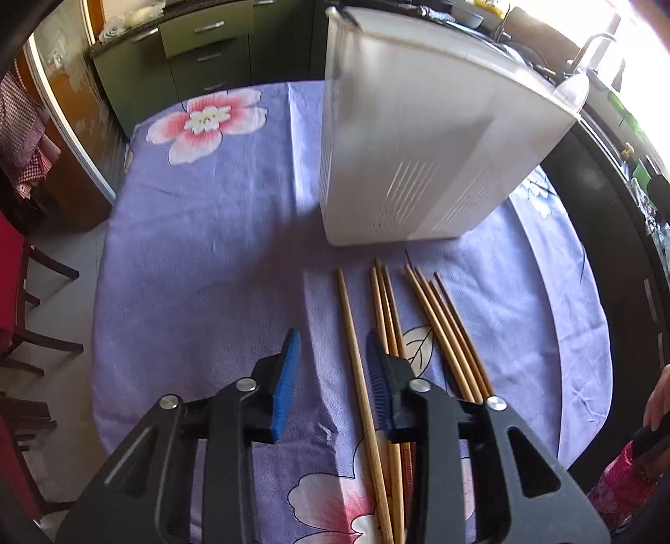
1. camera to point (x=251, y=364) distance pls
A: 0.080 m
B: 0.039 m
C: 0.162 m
C: 0.162 m
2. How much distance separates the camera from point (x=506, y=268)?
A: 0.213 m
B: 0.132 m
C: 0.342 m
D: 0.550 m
A: 0.213 m
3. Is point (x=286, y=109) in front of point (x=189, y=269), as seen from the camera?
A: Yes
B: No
B: No
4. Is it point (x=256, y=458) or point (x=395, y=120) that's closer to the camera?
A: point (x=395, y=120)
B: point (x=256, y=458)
A: point (x=395, y=120)
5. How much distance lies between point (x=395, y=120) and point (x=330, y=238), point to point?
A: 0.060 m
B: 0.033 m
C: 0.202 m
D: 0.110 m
D: 0.110 m
